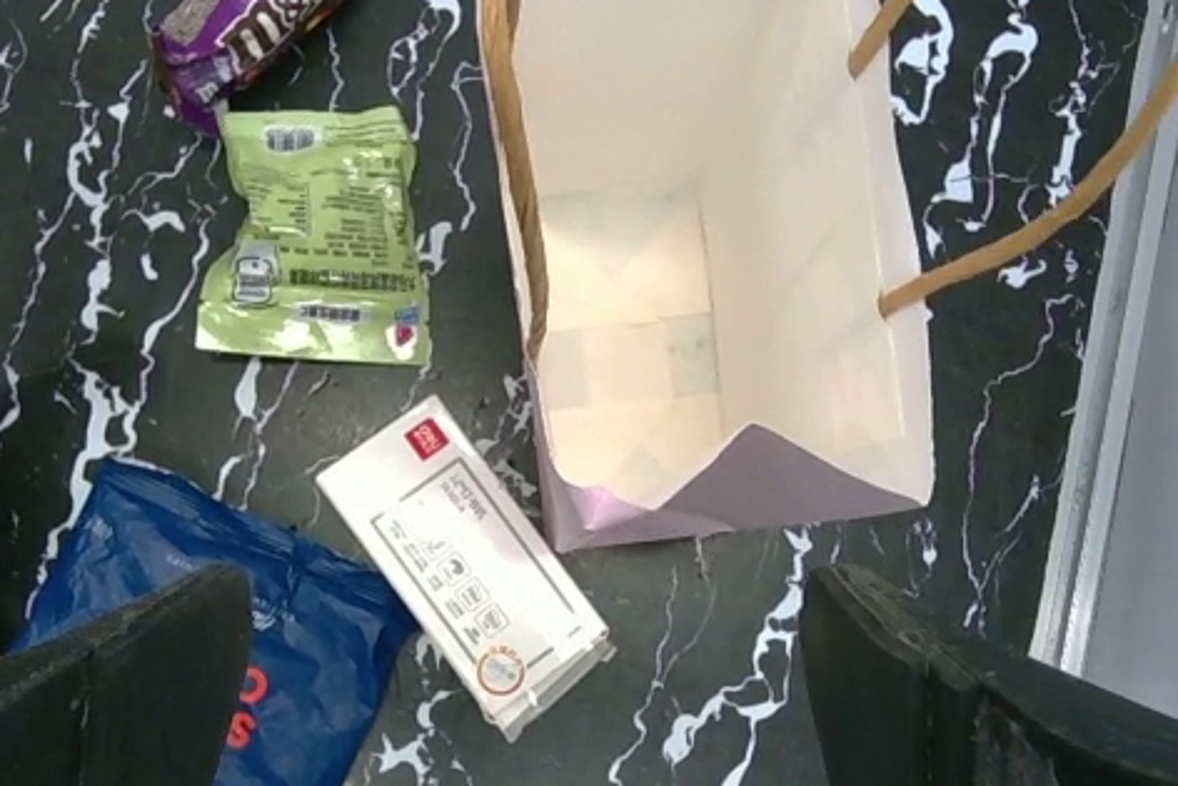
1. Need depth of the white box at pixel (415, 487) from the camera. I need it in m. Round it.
Its depth is about 0.36m.
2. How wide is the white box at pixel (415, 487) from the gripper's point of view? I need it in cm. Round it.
The white box at pixel (415, 487): about 5cm.
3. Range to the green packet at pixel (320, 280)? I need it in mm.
Somewhere near 388mm.
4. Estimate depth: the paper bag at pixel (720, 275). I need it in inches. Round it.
Roughly 16in.
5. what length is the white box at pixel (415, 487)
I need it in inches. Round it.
around 5in
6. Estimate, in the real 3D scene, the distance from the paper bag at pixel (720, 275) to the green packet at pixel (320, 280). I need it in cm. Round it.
My estimate is 16cm.
